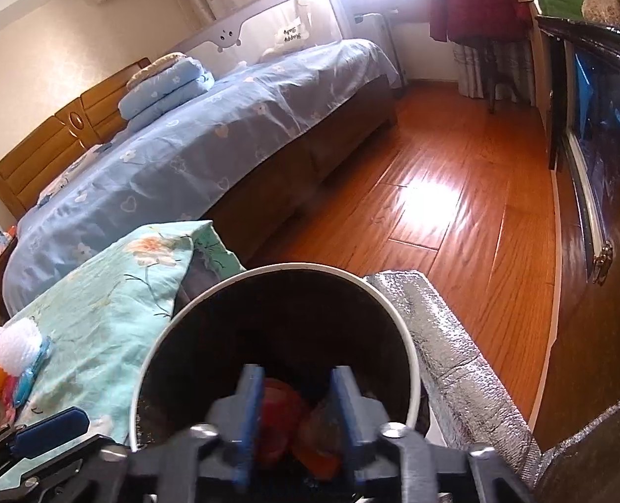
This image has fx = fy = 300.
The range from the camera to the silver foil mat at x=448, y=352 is 38 centimeters.
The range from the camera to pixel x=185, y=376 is 22 centimeters.
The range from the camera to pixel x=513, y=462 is 23 centimeters.
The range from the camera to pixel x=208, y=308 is 24 centimeters.
